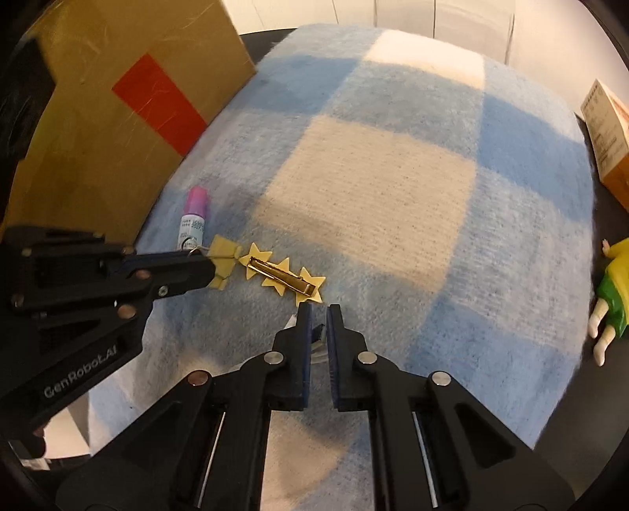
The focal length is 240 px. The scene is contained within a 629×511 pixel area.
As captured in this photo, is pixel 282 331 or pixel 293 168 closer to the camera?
pixel 282 331

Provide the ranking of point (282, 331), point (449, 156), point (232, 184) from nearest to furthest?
point (282, 331), point (449, 156), point (232, 184)

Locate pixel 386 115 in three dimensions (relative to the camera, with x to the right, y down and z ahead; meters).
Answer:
(0.056, -0.105, 0.165)

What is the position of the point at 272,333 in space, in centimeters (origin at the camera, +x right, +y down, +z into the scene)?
(-2.6, 5.1, 13.9)

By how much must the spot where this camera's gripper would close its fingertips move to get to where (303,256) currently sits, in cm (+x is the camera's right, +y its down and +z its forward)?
(-0.8, -3.2, 1.9)

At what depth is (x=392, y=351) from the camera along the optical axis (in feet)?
0.395

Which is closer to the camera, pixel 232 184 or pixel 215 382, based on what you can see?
pixel 215 382

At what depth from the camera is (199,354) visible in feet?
0.477

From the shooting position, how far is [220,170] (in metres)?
0.185

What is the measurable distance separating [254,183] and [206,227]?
1.95 inches

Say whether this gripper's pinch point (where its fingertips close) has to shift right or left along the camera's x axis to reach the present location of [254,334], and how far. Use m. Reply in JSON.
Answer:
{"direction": "left", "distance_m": 0.039}

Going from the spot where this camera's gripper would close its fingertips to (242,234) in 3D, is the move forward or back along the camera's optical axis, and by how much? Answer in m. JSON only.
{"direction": "forward", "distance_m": 0.033}

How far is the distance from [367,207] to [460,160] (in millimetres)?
79

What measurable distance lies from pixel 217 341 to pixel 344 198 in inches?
4.99

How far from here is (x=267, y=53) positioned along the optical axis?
236mm

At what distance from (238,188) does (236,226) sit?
32mm

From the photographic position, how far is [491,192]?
0.424ft

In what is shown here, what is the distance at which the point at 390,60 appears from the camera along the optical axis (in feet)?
0.608

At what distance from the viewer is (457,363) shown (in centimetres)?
10.9

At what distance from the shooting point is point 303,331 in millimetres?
96

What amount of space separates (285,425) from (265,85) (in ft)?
0.975

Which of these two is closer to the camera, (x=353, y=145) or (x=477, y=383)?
(x=477, y=383)

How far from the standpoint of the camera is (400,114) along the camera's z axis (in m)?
0.162

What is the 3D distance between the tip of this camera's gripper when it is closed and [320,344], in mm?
17

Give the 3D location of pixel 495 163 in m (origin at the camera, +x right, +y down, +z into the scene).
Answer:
(0.132, -0.062, 0.133)

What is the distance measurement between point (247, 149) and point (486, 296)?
0.674 feet

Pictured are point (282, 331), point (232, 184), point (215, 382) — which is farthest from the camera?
point (232, 184)
